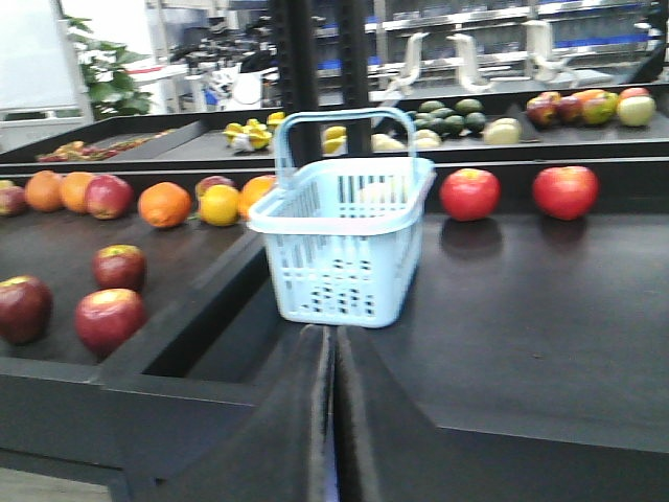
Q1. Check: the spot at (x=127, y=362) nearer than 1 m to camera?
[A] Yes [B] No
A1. A

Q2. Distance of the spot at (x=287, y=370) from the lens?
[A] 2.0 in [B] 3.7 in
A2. B

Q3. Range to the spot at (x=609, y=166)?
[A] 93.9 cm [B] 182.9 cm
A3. A

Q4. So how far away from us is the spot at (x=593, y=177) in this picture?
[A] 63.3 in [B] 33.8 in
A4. B

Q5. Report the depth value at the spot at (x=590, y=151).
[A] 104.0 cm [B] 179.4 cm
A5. A

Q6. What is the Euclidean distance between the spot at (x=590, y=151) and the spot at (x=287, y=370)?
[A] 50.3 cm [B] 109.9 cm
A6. B

